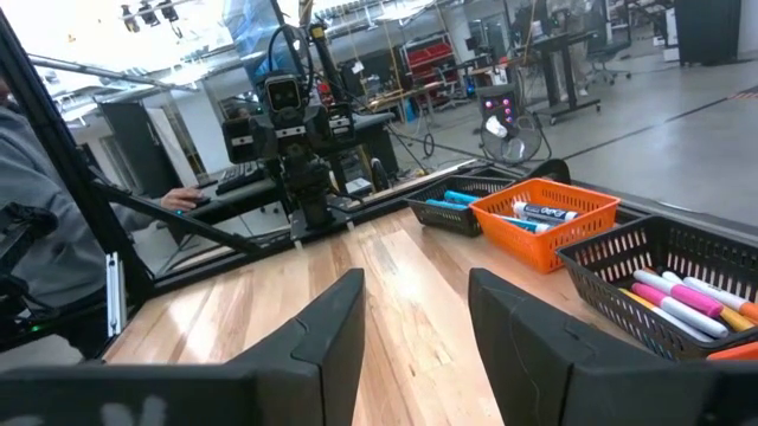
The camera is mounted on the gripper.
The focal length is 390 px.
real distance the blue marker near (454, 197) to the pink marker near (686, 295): 15.1 in
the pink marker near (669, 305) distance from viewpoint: 11.7 in
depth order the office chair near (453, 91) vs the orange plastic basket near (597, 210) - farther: The office chair
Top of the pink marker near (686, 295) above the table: 1.1 in
